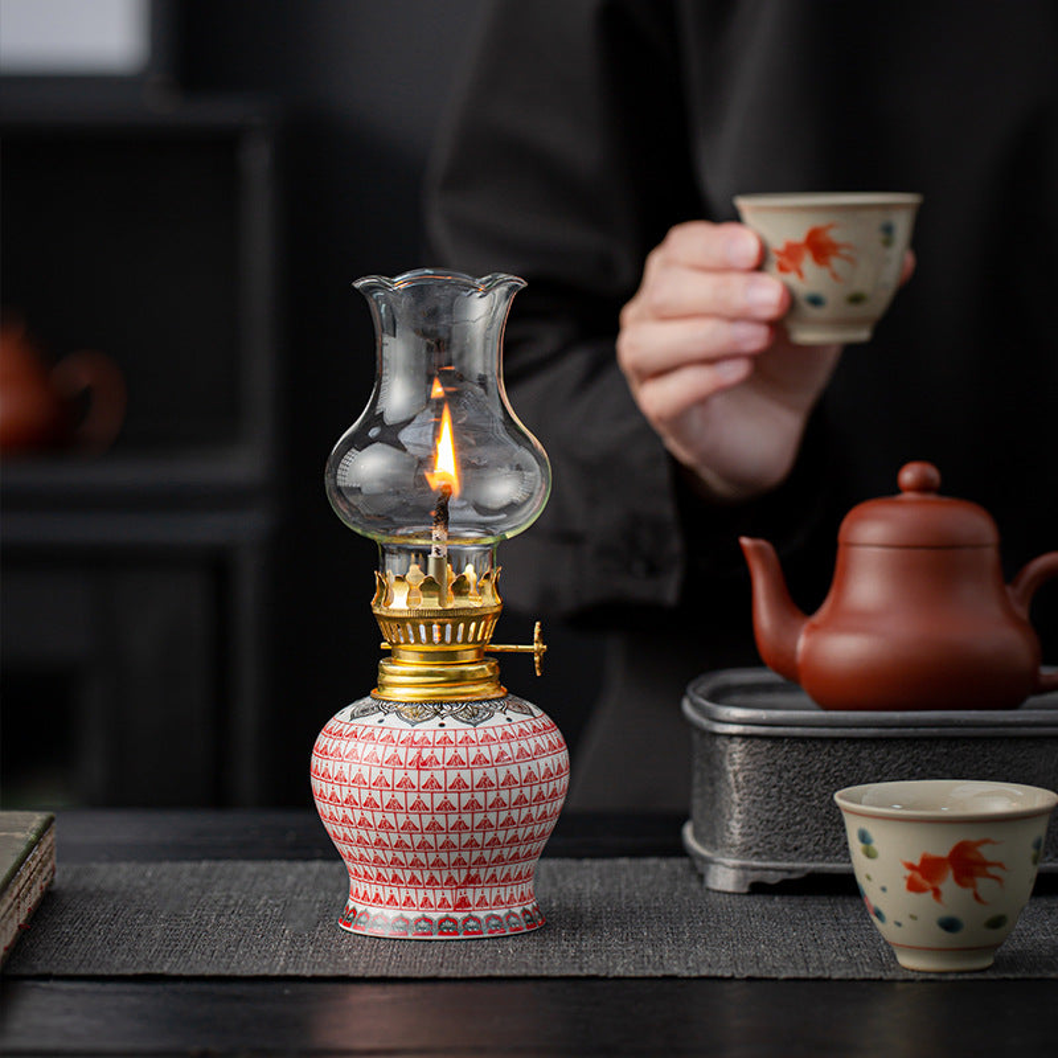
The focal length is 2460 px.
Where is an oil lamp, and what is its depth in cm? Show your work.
Location: (439, 607)
Endpoints: (439, 274), (439, 935)
Size in pixels = 935 - 274 = 661 px
Real size: about 19.4 cm
Distance from the camera = focal length * real size / size in pixels = 2460 * 19.4 / 661 = 72.2 cm
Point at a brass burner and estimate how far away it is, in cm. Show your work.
Location: (442, 635)
Endpoints: (372, 599), (538, 673)
Size in pixels = sqrt((538 - 372)^2 + (673 - 599)^2) = 182 px
Real size: about 5.4 cm
Distance from the camera = focal length * real size / size in pixels = 2460 * 5.4 / 182 = 73.0 cm
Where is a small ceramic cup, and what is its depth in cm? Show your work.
Location: (833, 257)
Endpoints: (787, 195), (878, 319)
Size in pixels = sqrt((878 - 787)^2 + (319 - 195)^2) = 154 px
Real size: about 5.2 cm
Distance from the camera = focal length * real size / size in pixels = 2460 * 5.2 / 154 = 83.1 cm
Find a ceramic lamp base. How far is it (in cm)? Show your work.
Location: (439, 813)
Endpoints: (434, 702), (447, 938)
Size in pixels = sqrt((447 - 434)^2 + (938 - 702)^2) = 236 px
Real size: about 6.8 cm
Distance from the camera = focal length * real size / size in pixels = 2460 * 6.8 / 236 = 70.9 cm
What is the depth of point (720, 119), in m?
1.119
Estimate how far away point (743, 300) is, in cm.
86.5
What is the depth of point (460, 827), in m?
0.706
